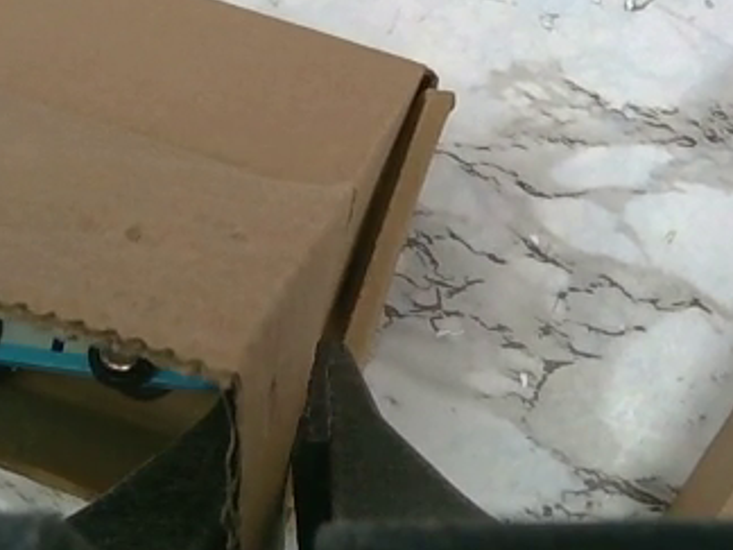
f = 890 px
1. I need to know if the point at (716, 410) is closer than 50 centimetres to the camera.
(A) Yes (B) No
A
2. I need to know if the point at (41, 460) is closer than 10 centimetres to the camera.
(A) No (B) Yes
A
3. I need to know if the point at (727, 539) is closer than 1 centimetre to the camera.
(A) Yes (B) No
B
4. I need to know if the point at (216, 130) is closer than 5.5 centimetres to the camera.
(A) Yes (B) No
B
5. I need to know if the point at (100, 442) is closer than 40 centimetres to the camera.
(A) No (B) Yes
B
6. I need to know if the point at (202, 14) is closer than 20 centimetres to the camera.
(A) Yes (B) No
A
